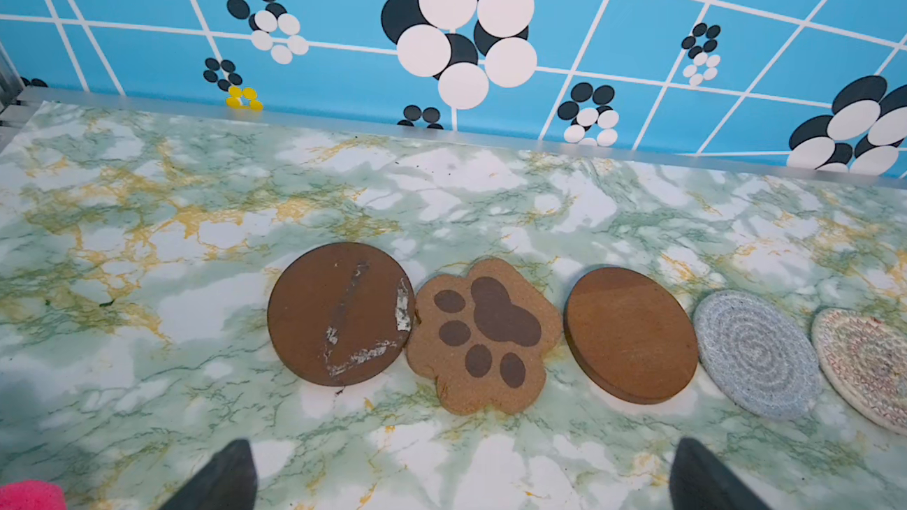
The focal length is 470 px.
With respect to the gripper tips, the lateral displacement of the scuffed brown disc located at column 340, row 303 is nine centimetres to the left.
Along where the gripper points, the separation between its tips and the scuffed brown disc located at column 340, row 303 is twenty-three centimetres.
